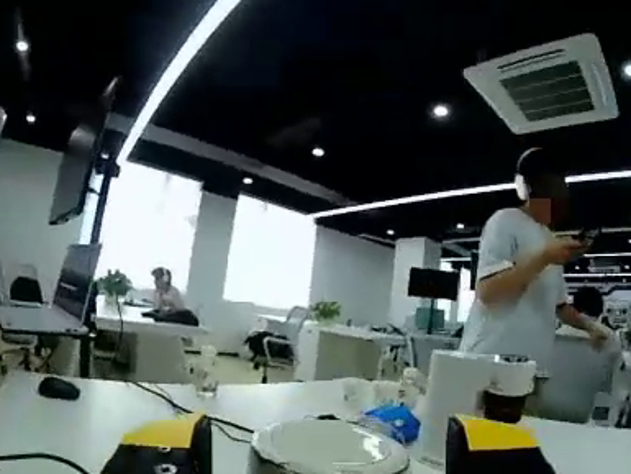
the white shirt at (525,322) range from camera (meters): 0.9
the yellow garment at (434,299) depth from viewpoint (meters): Not visible.
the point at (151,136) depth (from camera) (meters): 3.7
